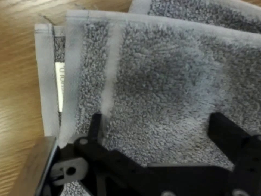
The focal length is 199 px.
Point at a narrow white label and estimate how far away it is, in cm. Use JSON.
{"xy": [59, 84], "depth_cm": 15.3}
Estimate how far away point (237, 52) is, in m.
0.15
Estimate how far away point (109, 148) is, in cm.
16.4
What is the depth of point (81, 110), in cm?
15.4
